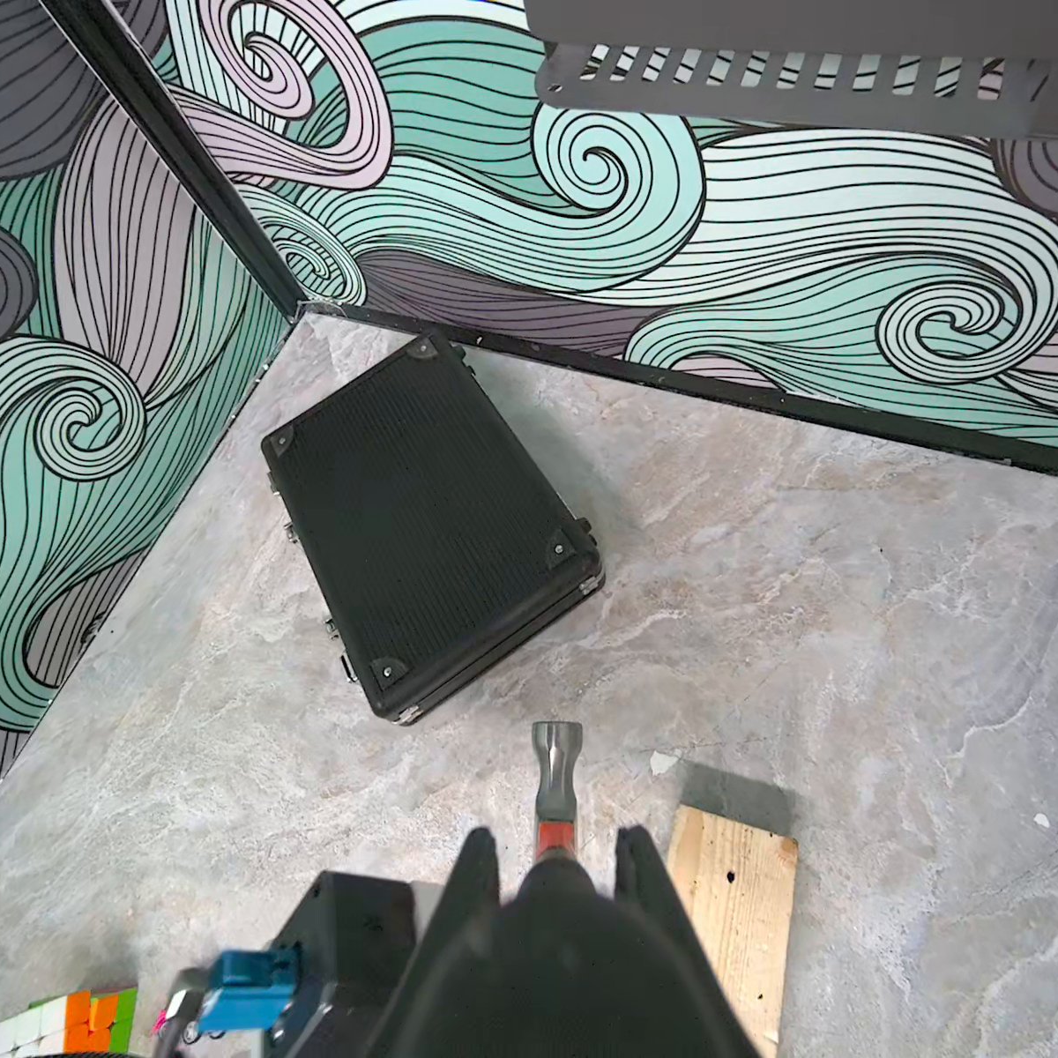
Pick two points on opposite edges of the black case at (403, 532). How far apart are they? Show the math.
Physical size ~ 20.6 cm
Edge pixels: (322, 592), (522, 446)
Apparent size = sqrt((522 - 322)**2 + (592 - 446)**2) = 248 px
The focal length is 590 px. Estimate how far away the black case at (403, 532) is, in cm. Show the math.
Depth = focal length * physical size / apparent size = 590 * 20.6 / 248 = 49.0 cm
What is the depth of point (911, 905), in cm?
38.9
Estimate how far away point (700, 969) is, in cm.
6.7
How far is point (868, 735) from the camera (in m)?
0.435
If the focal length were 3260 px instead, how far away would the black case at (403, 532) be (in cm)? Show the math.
Depth = focal length * physical size / apparent size = 3260 * 20.6 / 248 = 270.8 cm
